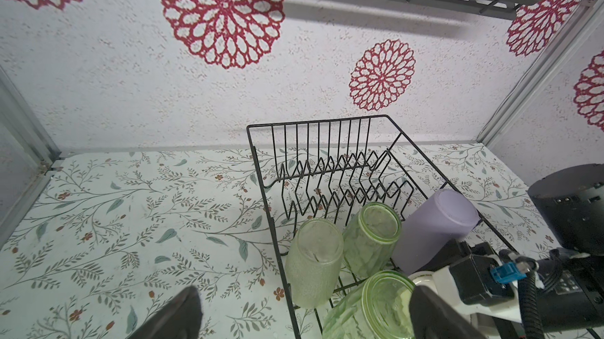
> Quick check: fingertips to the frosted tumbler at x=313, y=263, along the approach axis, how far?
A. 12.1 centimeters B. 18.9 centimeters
A.
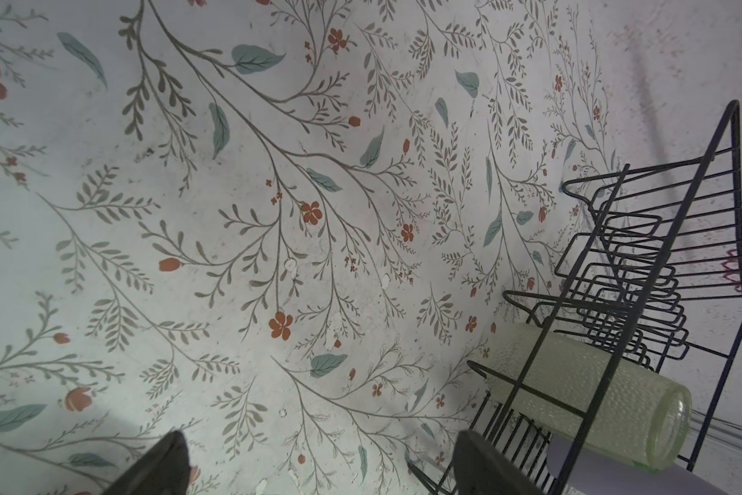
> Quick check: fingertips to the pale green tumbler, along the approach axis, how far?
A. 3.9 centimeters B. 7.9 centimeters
B.
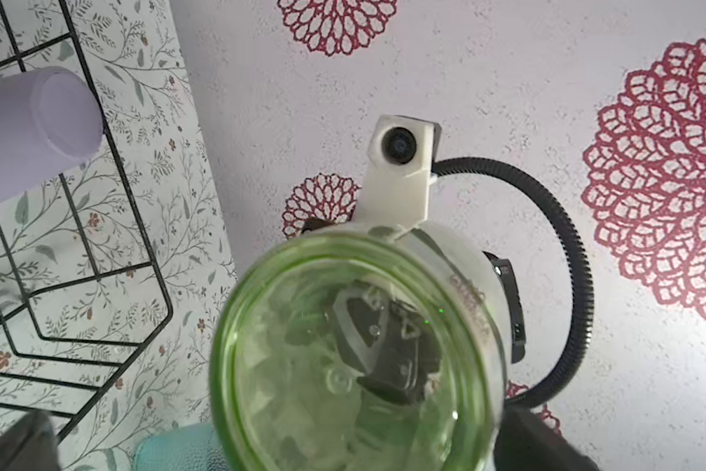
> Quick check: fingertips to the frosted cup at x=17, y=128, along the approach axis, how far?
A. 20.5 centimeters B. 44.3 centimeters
A.
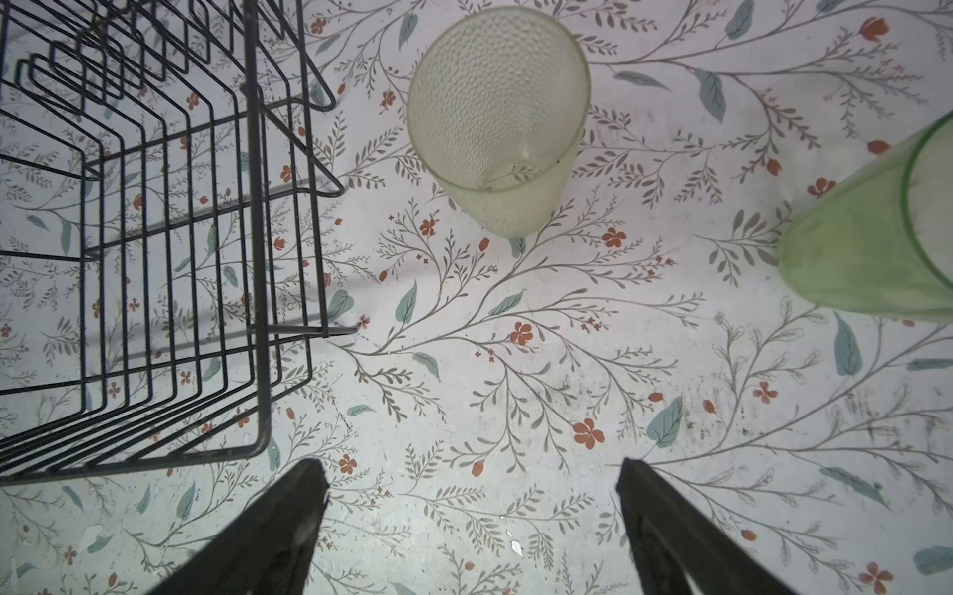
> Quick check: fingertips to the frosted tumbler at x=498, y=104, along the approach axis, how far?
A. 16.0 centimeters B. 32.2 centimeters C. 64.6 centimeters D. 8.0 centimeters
A.
